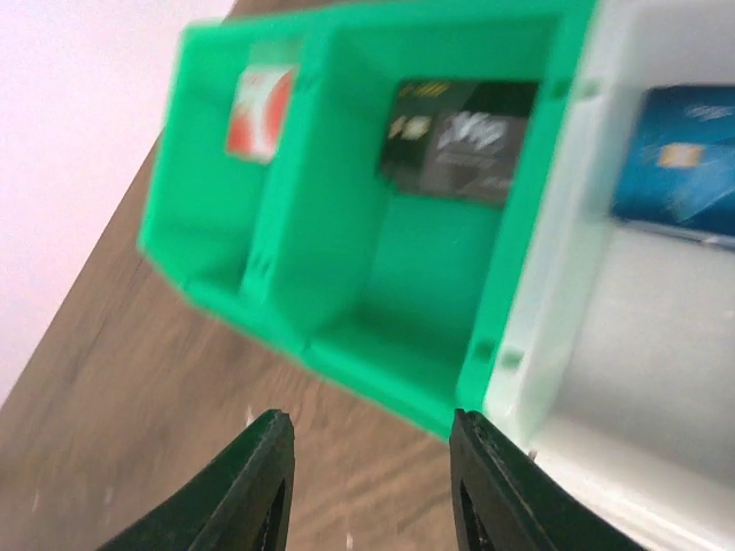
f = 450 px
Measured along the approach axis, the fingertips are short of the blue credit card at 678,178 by 9.5 centimeters.
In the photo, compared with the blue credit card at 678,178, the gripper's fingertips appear lower.
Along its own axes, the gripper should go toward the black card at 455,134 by 4.1 centimeters to the right and 4.1 centimeters up.
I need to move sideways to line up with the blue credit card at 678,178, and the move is 11.4 centimeters to the right.
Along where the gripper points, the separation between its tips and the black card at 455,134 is 15.9 centimeters.
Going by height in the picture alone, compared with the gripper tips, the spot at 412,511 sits lower.
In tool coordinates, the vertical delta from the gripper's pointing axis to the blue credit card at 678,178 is 3.4 centimeters up.
